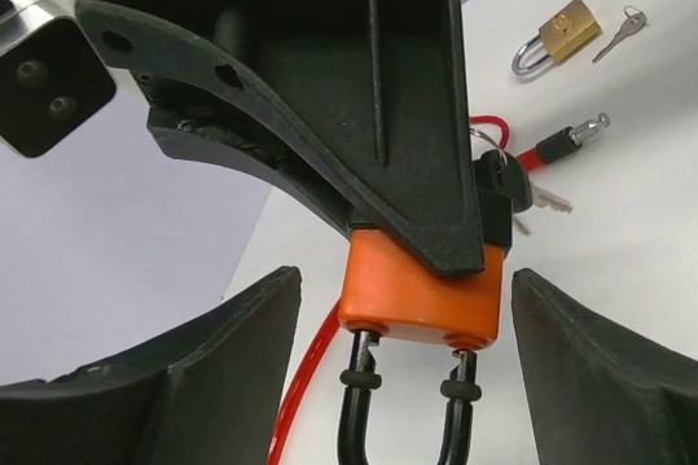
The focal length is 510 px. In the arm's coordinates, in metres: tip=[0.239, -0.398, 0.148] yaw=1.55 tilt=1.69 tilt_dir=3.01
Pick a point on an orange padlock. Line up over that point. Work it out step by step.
Orange padlock: pixel (395, 297)
Going straight down, the gripper lands at: (404, 275)
Gap right in the picture: about 0.008 m
Gap up in the picture: about -0.019 m
Picture right, in the arm's axes = (cos(yaw), sin(yaw)) = (cos(1.55), sin(1.55)) = (0.021, 1.000)
Picture up, in the arm's axes = (-sin(yaw), cos(yaw)) = (-1.000, 0.021)
Move = gap right * picture right + gap up * picture up = 0.008 * (0.021, 1.000) + (-0.019) * (-1.000, 0.021) = (0.019, 0.008) m
Target = tip + move = (0.239, -0.398) + (0.019, 0.008) = (0.258, -0.390) m
Distance to move = sqrt(0.019^2 + 0.008^2) = 0.021 m
Lined up already (within 0.02 m)? 0.021 >= 0.02, so no
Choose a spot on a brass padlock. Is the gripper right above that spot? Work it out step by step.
Brass padlock: pixel (574, 25)
Going straight down, the gripper lands at: (404, 275)
Gap right in the picture: about 0.070 m
Gap up in the picture: about 0.272 m
Picture right, in the arm's axes = (cos(yaw), sin(yaw)) = (cos(1.55), sin(1.55)) = (0.021, 1.000)
Picture up, in the arm's axes = (-sin(yaw), cos(yaw)) = (-1.000, 0.021)
Move = gap right * picture right + gap up * picture up = 0.070 * (0.021, 1.000) + 0.272 * (-1.000, 0.021) = (-0.271, 0.076) m
Target = tip + move = (0.239, -0.398) + (-0.271, 0.076) = (-0.032, -0.322) m
Distance to move = sqrt((-0.271)^2 + 0.076^2) = 0.281 m
Lined up (within 0.02 m)? 0.281 >= 0.02, so no
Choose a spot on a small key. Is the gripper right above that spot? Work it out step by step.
Small key: pixel (635, 23)
Going straight down, the gripper lands at: (404, 275)
Gap right in the picture: about 0.102 m
Gap up in the picture: about 0.242 m
Picture right, in the arm's axes = (cos(yaw), sin(yaw)) = (cos(1.55), sin(1.55)) = (0.021, 1.000)
Picture up, in the arm's axes = (-sin(yaw), cos(yaw)) = (-1.000, 0.021)
Move = gap right * picture right + gap up * picture up = 0.102 * (0.021, 1.000) + 0.242 * (-1.000, 0.021) = (-0.240, 0.107) m
Target = tip + move = (0.239, -0.398) + (-0.240, 0.107) = (-0.001, -0.291) m
Distance to move = sqrt((-0.240)^2 + 0.107^2) = 0.263 m
Lined up (within 0.02 m)? 0.263 >= 0.02, so no
